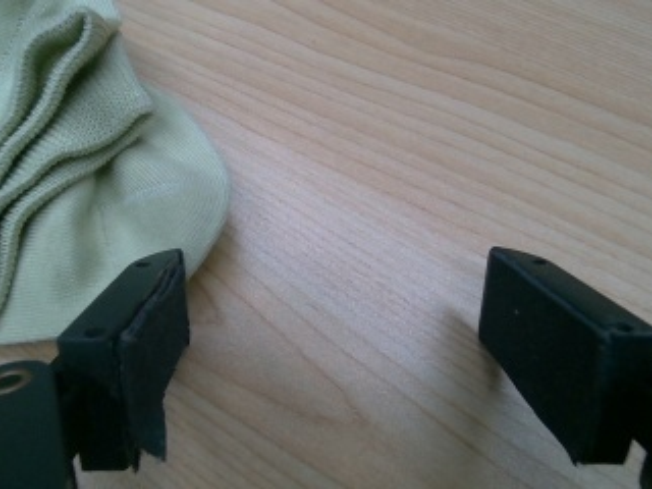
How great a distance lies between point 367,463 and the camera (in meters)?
0.094

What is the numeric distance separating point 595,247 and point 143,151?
0.124 m

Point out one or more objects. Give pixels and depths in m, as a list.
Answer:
- sock (21, 174): 0.096 m

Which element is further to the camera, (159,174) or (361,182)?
(361,182)

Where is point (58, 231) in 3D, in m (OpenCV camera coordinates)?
(-0.061, -0.003, 0.097)

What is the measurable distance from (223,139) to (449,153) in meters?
0.070

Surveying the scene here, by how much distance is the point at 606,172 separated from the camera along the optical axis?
13.9cm

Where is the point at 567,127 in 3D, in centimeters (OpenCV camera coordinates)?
(7.8, -3.8, 14.8)

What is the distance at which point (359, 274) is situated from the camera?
115 millimetres

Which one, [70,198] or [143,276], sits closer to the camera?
[143,276]

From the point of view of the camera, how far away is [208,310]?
10.7cm

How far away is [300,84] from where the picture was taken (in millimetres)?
150

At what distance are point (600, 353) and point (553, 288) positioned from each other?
13mm

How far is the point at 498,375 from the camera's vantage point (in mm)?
105

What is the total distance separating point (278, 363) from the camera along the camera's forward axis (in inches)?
4.02

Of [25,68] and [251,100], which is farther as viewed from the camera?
[251,100]

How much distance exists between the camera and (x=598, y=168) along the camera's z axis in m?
0.140

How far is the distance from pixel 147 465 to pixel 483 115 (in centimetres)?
13.8
